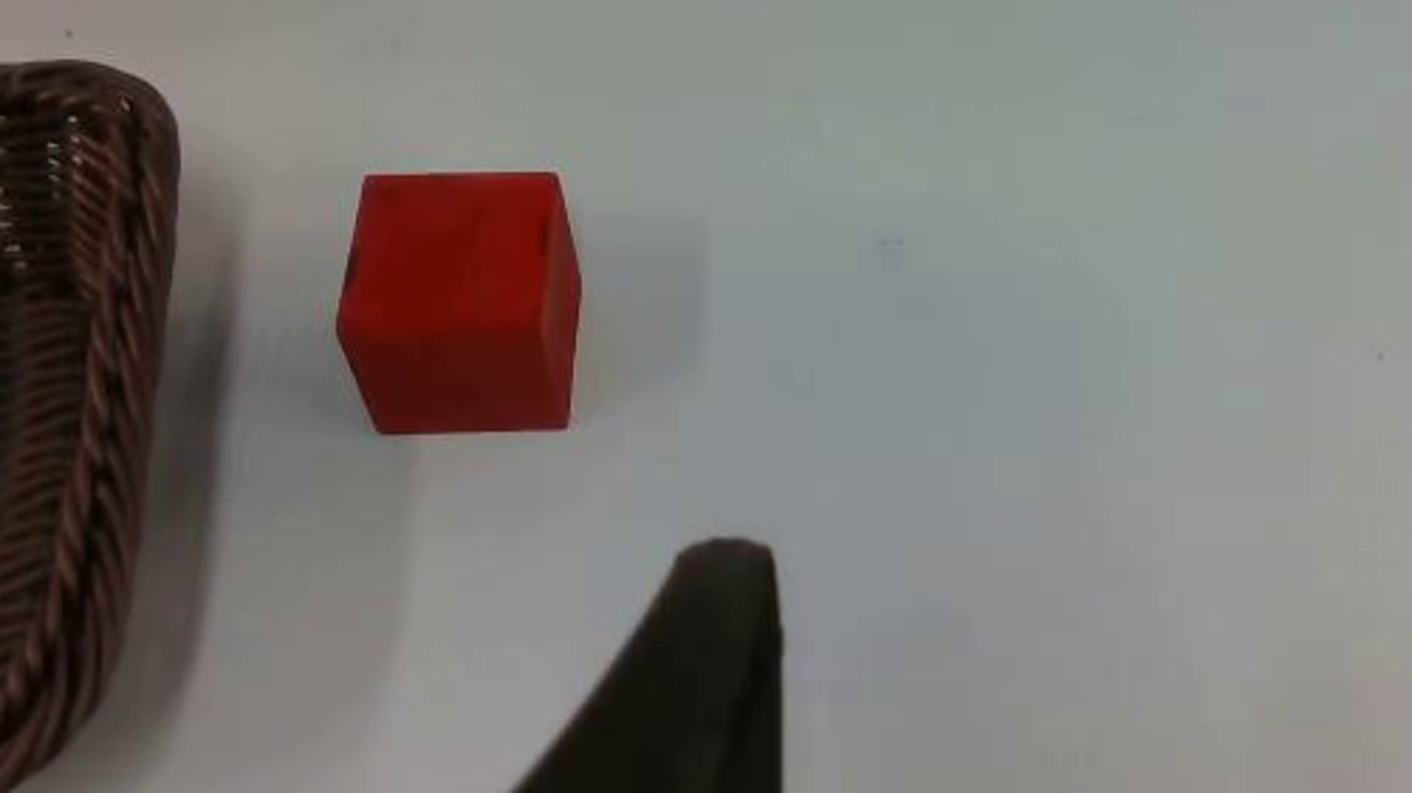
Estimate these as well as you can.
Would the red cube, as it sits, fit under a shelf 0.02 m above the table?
No.
